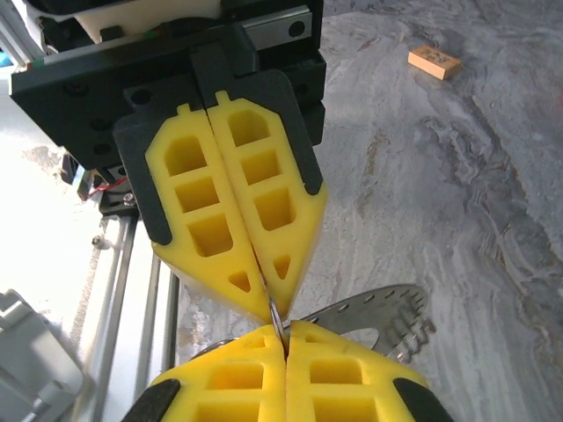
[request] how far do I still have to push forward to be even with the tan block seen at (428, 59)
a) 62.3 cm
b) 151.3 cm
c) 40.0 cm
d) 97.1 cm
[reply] c
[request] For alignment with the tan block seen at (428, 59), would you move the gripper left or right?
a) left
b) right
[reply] b
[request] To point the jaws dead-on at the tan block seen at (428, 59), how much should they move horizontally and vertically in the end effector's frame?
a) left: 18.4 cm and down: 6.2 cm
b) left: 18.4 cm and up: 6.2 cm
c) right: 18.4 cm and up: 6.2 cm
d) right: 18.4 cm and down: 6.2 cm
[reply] c
